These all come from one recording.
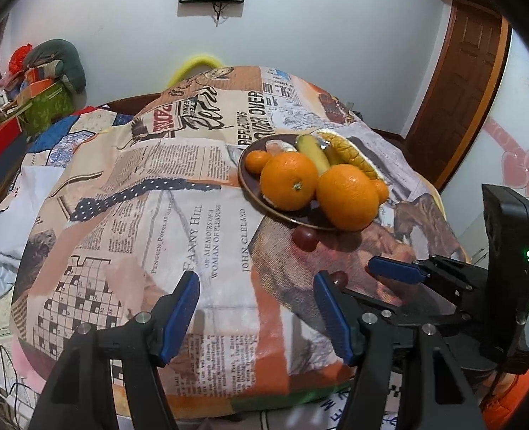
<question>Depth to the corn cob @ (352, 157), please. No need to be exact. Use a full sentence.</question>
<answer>The distance between the lens and the corn cob @ (352, 157) is 25 cm.</answer>
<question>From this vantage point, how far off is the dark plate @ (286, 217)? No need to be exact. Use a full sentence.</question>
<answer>The camera depth at the dark plate @ (286, 217) is 22 cm.</answer>
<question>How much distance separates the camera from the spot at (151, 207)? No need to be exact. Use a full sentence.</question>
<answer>The distance between the lens and the spot at (151, 207) is 20 cm.</answer>
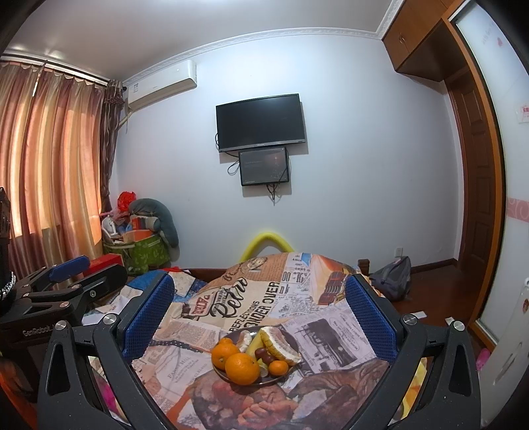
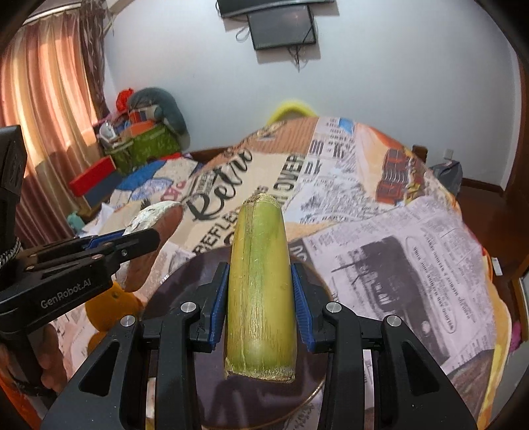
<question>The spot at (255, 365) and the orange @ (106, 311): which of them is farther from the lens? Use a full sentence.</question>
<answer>Given the spot at (255, 365) and the orange @ (106, 311), the farther one from the lens is the orange @ (106, 311).</answer>
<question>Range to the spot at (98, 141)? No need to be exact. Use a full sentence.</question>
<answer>The picture puts the spot at (98, 141) at a depth of 128 cm.</answer>
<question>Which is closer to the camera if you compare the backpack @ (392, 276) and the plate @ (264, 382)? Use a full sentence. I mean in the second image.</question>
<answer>Of the backpack @ (392, 276) and the plate @ (264, 382), nearest the camera position is the plate.</answer>
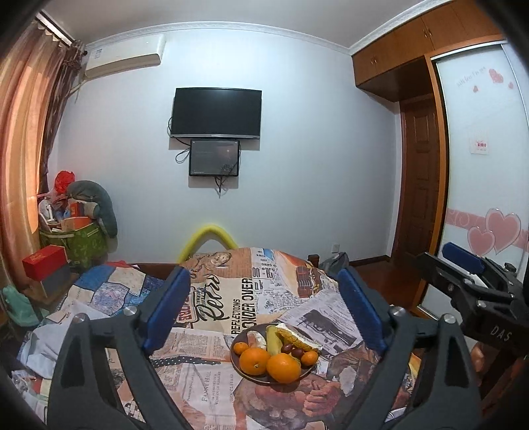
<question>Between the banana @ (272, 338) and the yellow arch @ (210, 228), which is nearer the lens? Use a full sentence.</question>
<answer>The yellow arch @ (210, 228) and the banana @ (272, 338) differ in depth, and the closer of them is the banana.</answer>
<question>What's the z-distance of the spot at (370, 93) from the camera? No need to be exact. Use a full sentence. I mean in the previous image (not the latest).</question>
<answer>From the look of it, the spot at (370, 93) is 100 cm from the camera.</answer>
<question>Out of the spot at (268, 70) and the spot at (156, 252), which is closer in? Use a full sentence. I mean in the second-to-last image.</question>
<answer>Measured from the camera, the closer of the spot at (268, 70) and the spot at (156, 252) is the spot at (156, 252).</answer>
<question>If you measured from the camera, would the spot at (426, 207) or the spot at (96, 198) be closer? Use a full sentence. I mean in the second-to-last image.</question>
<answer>Measured from the camera, the closer of the spot at (426, 207) and the spot at (96, 198) is the spot at (426, 207).</answer>
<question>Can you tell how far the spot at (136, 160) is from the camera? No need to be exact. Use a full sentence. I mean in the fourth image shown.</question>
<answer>Relative to the camera, the spot at (136, 160) sits at a depth of 142 cm.</answer>
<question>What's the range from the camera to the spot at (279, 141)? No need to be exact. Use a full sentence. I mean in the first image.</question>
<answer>The spot at (279, 141) lies at roughly 31 cm from the camera.</answer>
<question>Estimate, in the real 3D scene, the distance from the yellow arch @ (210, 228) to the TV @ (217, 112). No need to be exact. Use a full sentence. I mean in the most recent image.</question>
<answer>Between the yellow arch @ (210, 228) and the TV @ (217, 112), the distance is 96 cm.</answer>
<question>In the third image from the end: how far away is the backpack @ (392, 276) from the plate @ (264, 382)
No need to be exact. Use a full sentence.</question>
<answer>The distance separating the plate @ (264, 382) and the backpack @ (392, 276) is roughly 146 cm.</answer>
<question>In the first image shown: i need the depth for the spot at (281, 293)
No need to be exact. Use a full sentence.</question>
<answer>The distance from the camera to the spot at (281, 293) is 17 cm.</answer>
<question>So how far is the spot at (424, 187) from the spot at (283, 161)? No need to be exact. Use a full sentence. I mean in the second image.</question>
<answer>distance from the spot at (424, 187) to the spot at (283, 161) is roughly 138 cm</answer>
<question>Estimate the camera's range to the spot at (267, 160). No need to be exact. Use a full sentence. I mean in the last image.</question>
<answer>In camera coordinates, the spot at (267, 160) has a depth of 170 cm.</answer>
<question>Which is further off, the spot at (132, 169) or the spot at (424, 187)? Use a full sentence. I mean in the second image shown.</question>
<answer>Of the two, the spot at (132, 169) and the spot at (424, 187), the farther is the spot at (132, 169).</answer>
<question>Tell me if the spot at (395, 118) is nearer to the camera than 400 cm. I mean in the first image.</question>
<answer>Yes.</answer>
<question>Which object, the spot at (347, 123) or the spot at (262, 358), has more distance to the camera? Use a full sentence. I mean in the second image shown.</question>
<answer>Depth comparison of the spot at (347, 123) and the spot at (262, 358): the farther is the spot at (347, 123).</answer>
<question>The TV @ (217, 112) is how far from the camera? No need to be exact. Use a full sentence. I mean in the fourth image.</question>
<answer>From where the picture was taken, the TV @ (217, 112) is about 145 cm away.</answer>
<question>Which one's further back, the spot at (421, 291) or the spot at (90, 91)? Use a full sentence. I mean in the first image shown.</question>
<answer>Out of the spot at (421, 291) and the spot at (90, 91), the one further from the camera is the spot at (90, 91).</answer>
